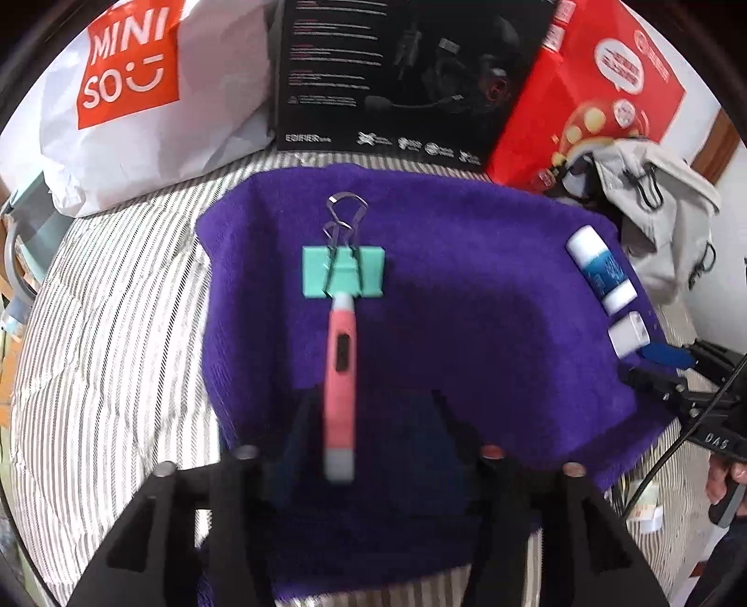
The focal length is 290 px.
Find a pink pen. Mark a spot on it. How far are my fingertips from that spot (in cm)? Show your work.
Where the fingertips would meet: pixel (368, 398), depth ~ 13.1 cm
Pink pen: pixel (341, 338), depth ~ 12.7 cm
Ahead = object depth - fingertip depth = 12.7 - 13.1 = -0.4 cm
Right of the fingertips ~ -1.2 cm
Down from the fingertips ~ -2.8 cm
Straight-line distance = sqrt(ahead**2 + right**2 + down**2) = sqrt((-0.4)**2 + (-1.2)**2 + (-2.8)**2) = 3.1 cm
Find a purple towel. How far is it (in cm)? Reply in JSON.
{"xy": [486, 314], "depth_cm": 16.5}
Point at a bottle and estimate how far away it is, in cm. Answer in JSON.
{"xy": [608, 279], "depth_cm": 17.8}
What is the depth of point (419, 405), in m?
0.133
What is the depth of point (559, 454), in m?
0.130
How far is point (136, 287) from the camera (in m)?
0.143
